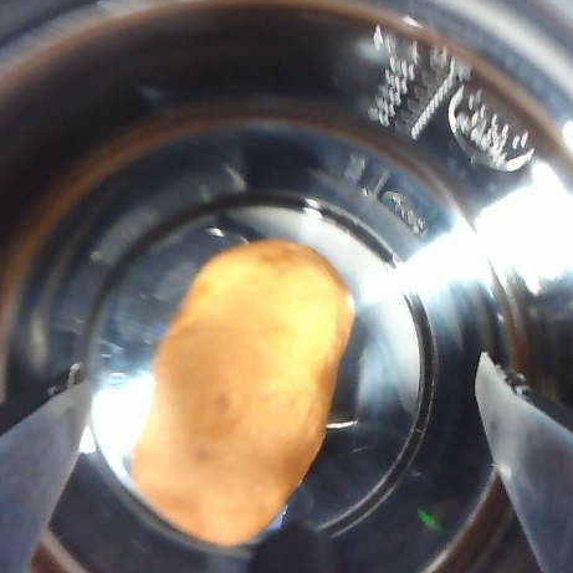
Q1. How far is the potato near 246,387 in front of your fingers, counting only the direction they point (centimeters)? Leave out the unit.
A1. 1.9

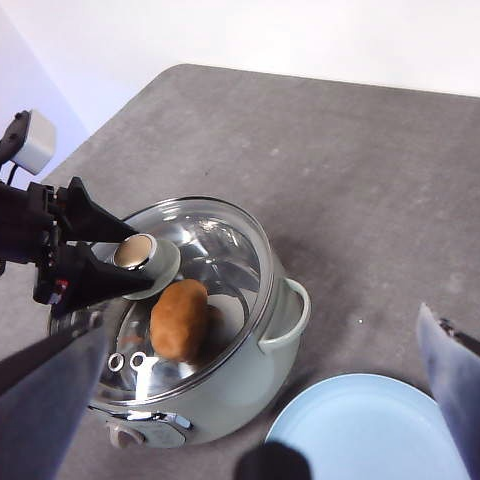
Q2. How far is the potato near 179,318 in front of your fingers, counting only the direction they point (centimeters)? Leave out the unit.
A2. 28.9

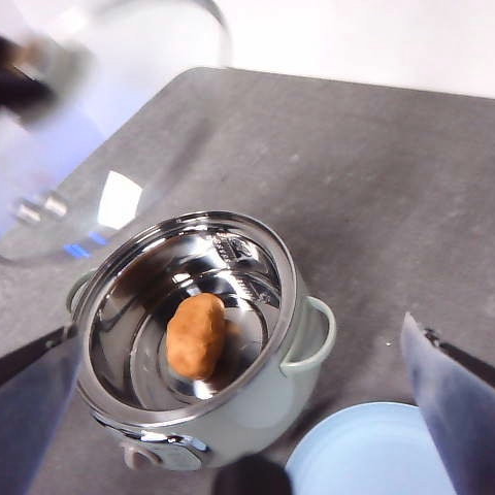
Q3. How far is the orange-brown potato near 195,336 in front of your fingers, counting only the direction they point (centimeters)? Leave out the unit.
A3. 28.0

